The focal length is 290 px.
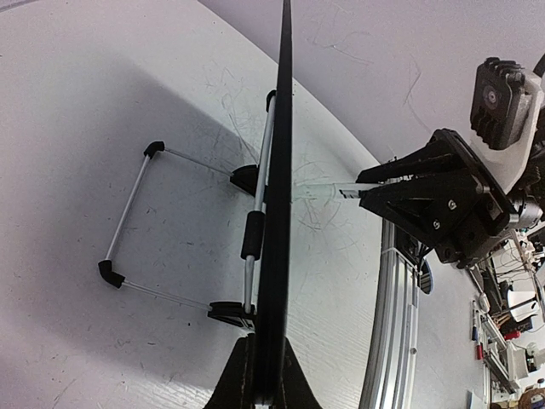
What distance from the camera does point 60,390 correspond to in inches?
5.53

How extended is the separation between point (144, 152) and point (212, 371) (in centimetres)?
22.4

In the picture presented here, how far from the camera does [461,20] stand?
0.422 meters

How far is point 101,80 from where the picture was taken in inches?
11.57

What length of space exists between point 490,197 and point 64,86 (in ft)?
1.360

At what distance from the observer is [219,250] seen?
0.287 m

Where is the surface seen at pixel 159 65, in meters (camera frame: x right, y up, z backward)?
(-0.152, 0.192, -0.367)

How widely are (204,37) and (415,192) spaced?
47.6cm

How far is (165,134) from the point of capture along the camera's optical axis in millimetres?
316

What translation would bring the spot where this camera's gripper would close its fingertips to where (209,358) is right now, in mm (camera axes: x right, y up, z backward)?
(-48, -87, -130)

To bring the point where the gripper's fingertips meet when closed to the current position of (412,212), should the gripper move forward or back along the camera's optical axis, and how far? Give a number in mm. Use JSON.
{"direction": "forward", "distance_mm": 97}

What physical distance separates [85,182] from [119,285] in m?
0.100

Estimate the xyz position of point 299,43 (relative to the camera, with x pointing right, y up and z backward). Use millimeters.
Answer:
(76, 350, -584)

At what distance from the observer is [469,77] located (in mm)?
492

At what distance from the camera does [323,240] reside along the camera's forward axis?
0.389 metres

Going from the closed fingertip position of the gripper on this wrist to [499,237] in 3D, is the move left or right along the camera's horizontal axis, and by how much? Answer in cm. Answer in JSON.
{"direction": "right", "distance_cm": 16.1}

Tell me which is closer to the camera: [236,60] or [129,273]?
[129,273]

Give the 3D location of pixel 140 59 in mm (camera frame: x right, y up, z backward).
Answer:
(-175, 197, -350)

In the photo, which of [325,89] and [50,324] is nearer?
[50,324]

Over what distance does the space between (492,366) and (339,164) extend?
75.7cm

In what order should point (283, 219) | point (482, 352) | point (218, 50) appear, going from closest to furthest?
point (283, 219) < point (218, 50) < point (482, 352)

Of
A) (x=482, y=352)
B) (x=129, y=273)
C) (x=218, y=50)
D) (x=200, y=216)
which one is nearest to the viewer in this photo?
(x=129, y=273)

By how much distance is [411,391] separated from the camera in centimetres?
33.5

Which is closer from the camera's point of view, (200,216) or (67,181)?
(67,181)

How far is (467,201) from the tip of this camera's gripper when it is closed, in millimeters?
156

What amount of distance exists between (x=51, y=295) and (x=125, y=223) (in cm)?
9.3

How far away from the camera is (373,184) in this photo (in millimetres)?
181
